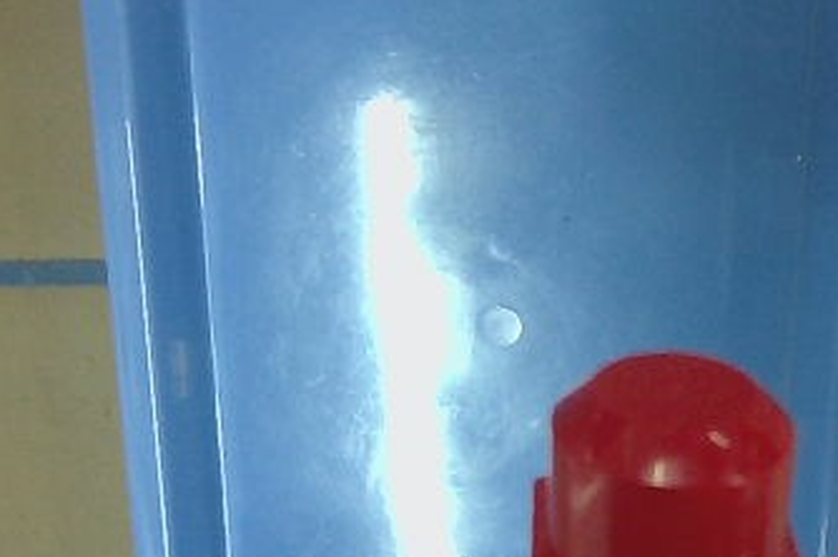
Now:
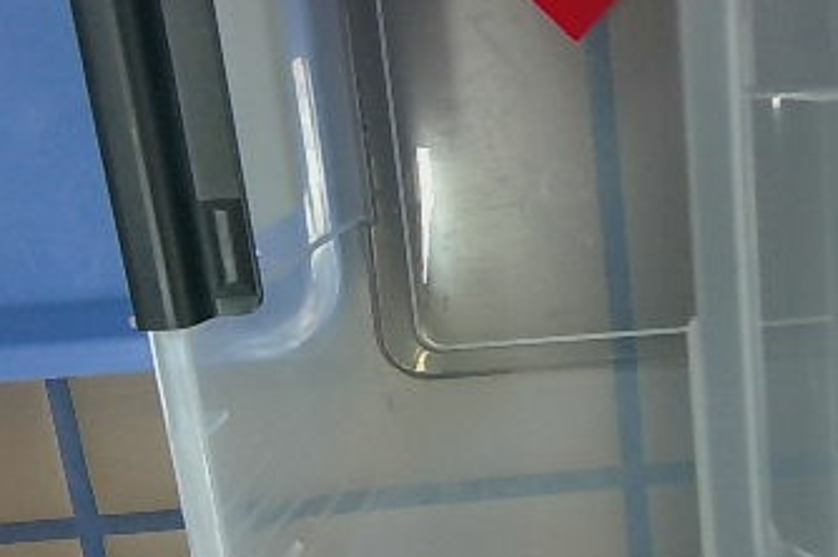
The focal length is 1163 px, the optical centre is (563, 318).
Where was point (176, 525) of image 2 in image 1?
out of view
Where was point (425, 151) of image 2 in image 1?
out of view
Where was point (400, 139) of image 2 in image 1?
out of view
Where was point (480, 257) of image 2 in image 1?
out of view
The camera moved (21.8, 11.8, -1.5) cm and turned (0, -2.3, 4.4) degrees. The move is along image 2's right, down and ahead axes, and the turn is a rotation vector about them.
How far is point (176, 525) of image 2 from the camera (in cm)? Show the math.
Same point in image 1: out of view, so can't triangulate
Depth by eye ~ 50.7 cm
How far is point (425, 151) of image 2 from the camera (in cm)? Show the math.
Same point in image 1: out of view, so can't triangulate
Depth by eye ~ 45.8 cm
